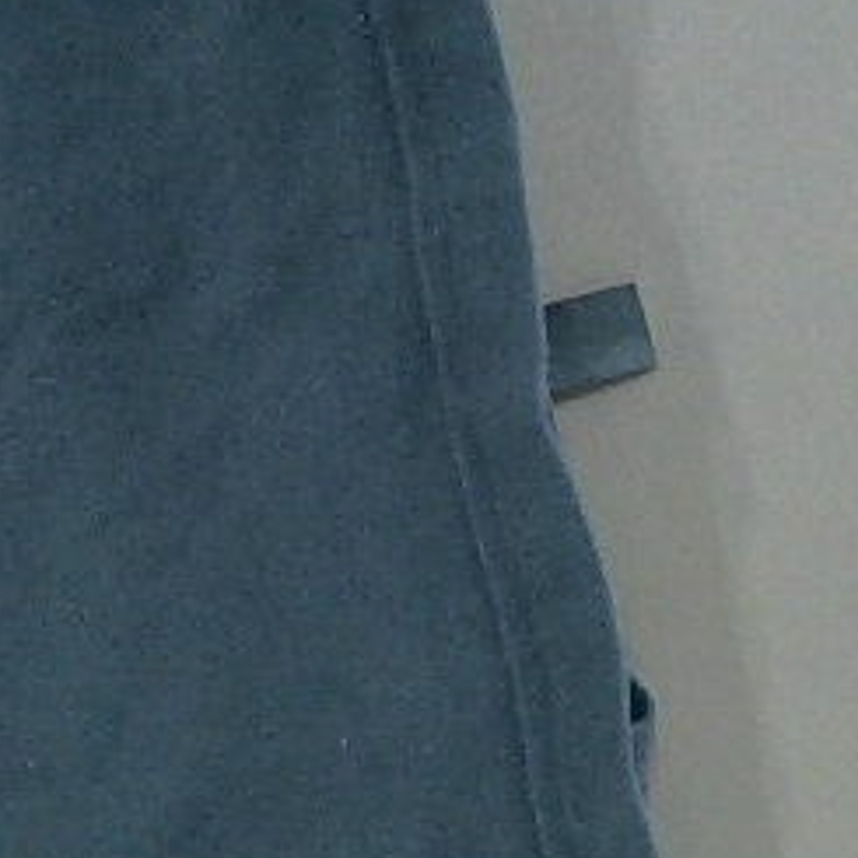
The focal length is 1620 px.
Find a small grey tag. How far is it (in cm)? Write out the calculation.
Location: (597, 337)
Edge pixels: (552, 353), (650, 328)
Apparent size = sqrt((650 - 552)^2 + (353 - 328)^2) = 101 px
Physical size: about 1.8 cm
Distance = focal length * physical size / apparent size = 1620 * 1.8 / 101 = 28.9 cm
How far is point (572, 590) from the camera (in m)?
0.291
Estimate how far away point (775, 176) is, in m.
0.286
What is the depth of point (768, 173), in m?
0.286
